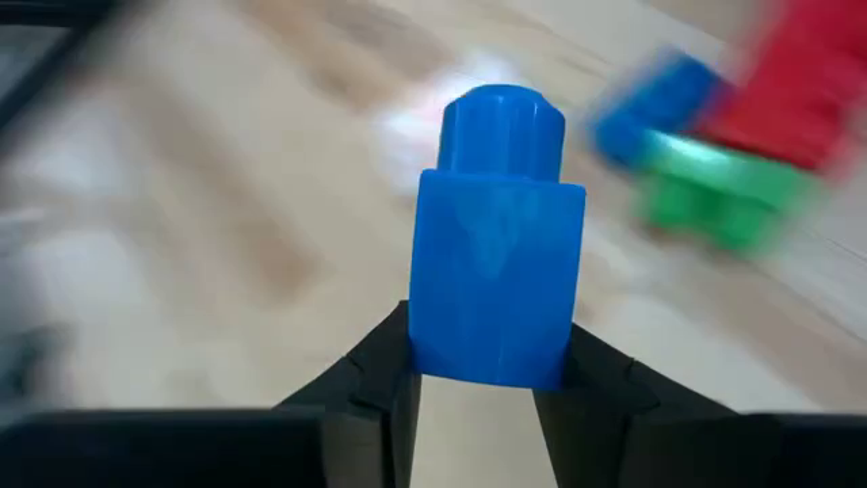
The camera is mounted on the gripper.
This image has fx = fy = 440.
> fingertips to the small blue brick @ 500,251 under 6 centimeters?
yes
